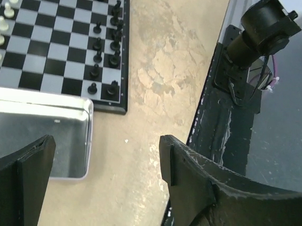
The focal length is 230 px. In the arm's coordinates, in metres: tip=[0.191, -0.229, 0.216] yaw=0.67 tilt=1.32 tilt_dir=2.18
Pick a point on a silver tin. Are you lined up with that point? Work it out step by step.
Silver tin: at (0, 126)
Spot straight below the gripper: (82, 184)
Error right in the picture: about -0.125 m
Error up in the picture: about 0.073 m
Picture right, in the arm's axes = (cos(yaw), sin(yaw)) = (cos(0.67), sin(0.67)) = (0.784, 0.621)
Picture up, in the arm's axes = (-sin(yaw), cos(yaw)) = (-0.621, 0.784)
Move = error right * picture right + error up * picture up = -0.125 * (0.784, 0.621) + 0.073 * (-0.621, 0.784) = (-0.143, -0.020) m
New position = tip + move = (0.191, -0.229) + (-0.143, -0.020) = (0.048, -0.249) m
Distance to move = sqrt((-0.143)^2 + (-0.020)^2) = 0.144 m
Lined up (within 0.02 m)? 0.144 >= 0.02, so no
